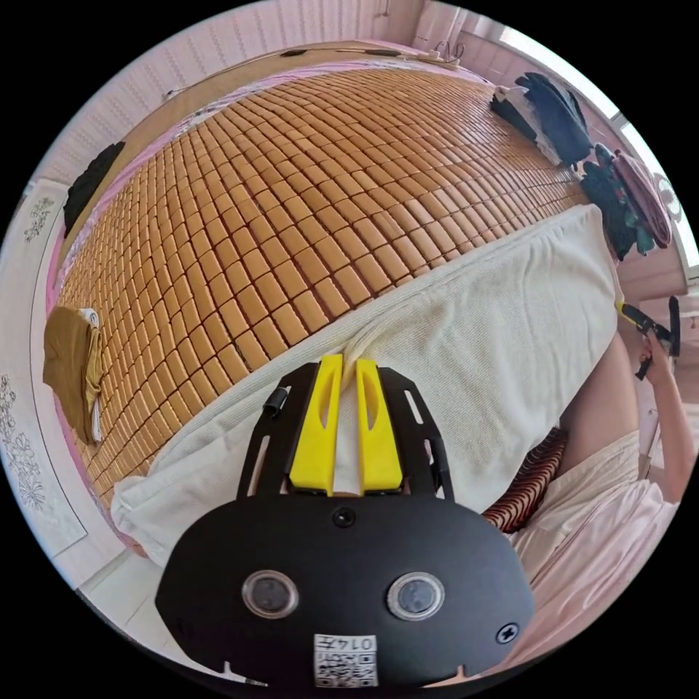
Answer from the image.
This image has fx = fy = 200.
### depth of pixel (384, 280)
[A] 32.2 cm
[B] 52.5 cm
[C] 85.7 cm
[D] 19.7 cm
[D]

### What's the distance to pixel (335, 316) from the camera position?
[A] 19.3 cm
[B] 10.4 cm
[A]

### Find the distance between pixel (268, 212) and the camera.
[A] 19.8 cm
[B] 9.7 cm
[A]

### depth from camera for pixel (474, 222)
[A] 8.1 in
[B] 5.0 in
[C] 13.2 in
[A]

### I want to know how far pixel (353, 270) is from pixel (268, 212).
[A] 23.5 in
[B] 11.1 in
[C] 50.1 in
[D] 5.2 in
[D]

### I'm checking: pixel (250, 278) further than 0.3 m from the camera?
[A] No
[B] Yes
[A]

